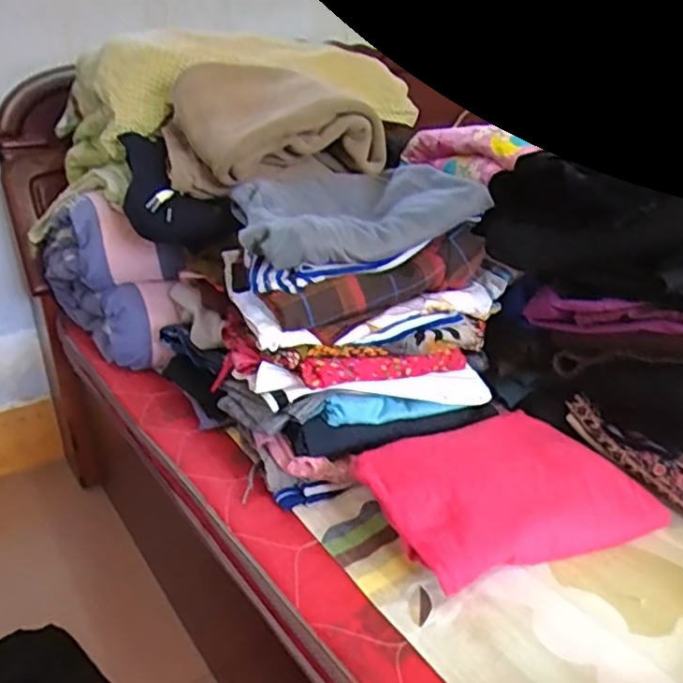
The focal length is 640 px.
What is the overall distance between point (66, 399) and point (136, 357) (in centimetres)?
61.4

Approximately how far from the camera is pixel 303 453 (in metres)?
0.676

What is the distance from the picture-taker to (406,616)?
1.737ft

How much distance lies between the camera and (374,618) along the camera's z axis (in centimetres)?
53.2

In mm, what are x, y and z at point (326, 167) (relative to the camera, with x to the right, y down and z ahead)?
(-22, -258, 953)

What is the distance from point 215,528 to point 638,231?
20.58 inches

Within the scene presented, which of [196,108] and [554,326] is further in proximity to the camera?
[196,108]

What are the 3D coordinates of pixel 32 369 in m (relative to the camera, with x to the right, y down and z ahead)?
(-0.783, 0.070, 1.620)

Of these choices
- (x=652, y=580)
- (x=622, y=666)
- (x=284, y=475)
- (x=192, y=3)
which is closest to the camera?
(x=622, y=666)

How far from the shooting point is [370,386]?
2.290 ft

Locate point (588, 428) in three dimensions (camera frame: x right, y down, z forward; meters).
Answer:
(0.285, 0.101, 0.738)

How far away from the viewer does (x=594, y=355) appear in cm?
71.9

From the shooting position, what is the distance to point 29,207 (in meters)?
1.309

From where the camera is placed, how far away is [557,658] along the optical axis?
474mm

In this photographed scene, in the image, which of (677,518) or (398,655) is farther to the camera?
(677,518)

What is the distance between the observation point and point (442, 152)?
88.8cm

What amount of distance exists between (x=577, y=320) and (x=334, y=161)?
1.451 feet

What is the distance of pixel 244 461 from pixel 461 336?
0.303m

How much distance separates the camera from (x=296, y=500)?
68.7 cm

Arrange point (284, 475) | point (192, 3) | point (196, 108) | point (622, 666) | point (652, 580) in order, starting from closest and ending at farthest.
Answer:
point (622, 666) → point (652, 580) → point (284, 475) → point (196, 108) → point (192, 3)

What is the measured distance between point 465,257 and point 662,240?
0.681ft

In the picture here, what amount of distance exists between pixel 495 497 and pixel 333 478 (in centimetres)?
18.2

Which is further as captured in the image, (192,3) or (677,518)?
(192,3)
